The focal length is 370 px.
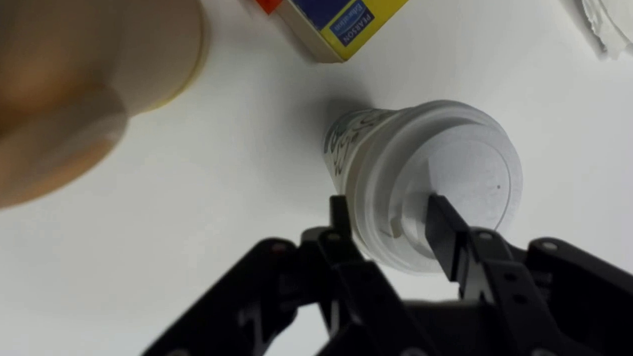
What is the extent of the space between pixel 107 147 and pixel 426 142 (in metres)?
0.117

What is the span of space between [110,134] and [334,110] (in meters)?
0.215

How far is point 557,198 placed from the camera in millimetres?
345

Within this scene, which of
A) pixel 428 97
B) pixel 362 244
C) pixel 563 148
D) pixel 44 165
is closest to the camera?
pixel 44 165

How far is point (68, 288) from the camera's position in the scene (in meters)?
0.289

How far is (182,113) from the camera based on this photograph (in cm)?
26.1

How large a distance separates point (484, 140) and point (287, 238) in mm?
189

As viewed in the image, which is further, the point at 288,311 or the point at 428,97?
the point at 428,97

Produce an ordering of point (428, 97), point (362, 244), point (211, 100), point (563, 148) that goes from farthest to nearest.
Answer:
1. point (563, 148)
2. point (428, 97)
3. point (211, 100)
4. point (362, 244)

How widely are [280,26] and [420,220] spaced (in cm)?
16.8

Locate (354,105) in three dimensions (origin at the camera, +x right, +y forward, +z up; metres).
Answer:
(0.029, 0.282, 0.056)

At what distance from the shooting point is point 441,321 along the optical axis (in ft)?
0.293

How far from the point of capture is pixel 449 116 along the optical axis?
0.162m

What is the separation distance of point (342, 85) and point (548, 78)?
0.176 metres

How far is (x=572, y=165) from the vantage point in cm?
33.6

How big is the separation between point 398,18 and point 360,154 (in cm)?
14.8

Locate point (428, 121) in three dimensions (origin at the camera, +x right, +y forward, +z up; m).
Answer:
(0.049, 0.159, 0.025)

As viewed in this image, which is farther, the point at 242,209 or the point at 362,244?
the point at 242,209

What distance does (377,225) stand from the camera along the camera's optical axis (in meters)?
0.166

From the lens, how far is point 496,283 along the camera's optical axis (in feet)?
0.308

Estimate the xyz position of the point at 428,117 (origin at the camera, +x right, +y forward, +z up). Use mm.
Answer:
(49, 159, 26)

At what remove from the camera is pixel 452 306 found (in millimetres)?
95

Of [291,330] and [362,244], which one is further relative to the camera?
[291,330]
